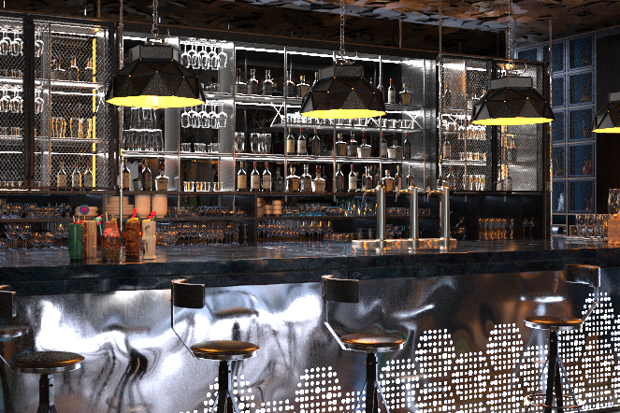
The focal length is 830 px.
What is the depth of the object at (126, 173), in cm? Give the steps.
Opposite edges: (126, 160), (126, 190)
Actual size ≈ 27.8 cm
Size in the image = 190 − 160 = 30 px
Depth = focal length × actual size / size in the image = 830 × 27.8 / 30 = 769.1 cm
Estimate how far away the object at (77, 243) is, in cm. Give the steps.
Opposite edges: (76, 221), (76, 260)
Actual size ≈ 20.7 cm
Size in the image = 260 − 221 = 39 px
Depth = focal length × actual size / size in the image = 830 × 20.7 / 39 = 440.5 cm
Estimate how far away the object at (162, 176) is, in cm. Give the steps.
Opposite edges: (163, 160), (161, 192)
Actual size ≈ 30.1 cm
Size in the image = √((163 − 161)² + (192 − 160)²) = 32 px
Depth = focal length × actual size / size in the image = 830 × 30.1 / 32 = 780.7 cm
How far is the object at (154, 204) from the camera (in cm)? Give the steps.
Opposite edges: (135, 206), (167, 206)
Actual size ≈ 29.7 cm
Size in the image = 167 − 135 = 32 px
Depth = focal length × actual size / size in the image = 830 × 29.7 / 32 = 770.3 cm
